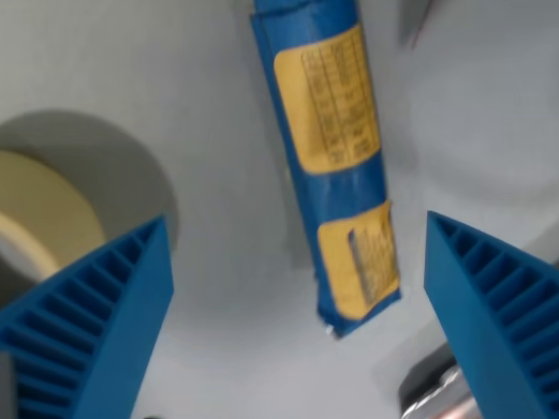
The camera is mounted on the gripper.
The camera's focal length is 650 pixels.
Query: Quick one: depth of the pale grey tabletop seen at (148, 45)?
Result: The pale grey tabletop seen at (148, 45) sits about 26.3 cm away.
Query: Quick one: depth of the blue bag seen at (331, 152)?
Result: The blue bag seen at (331, 152) sits about 24.9 cm away.
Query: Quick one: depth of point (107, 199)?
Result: Point (107, 199) sits about 29.1 cm away.
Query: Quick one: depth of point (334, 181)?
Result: Point (334, 181) sits about 25.4 cm away.
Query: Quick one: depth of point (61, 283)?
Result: Point (61, 283) sits about 11.8 cm away.
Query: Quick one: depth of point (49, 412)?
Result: Point (49, 412) sits about 9.7 cm away.
